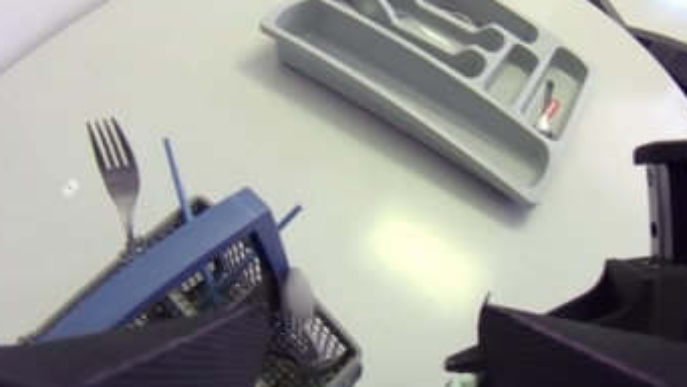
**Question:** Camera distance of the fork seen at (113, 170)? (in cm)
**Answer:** 25.8

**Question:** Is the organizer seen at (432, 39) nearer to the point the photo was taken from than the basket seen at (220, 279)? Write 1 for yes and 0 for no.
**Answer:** 0

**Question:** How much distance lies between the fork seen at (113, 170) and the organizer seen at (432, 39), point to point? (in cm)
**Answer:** 42.6

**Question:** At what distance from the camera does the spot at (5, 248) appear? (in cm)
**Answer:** 37.3

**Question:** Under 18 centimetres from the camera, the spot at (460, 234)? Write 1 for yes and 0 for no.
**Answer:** 0

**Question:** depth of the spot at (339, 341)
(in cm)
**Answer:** 26.2

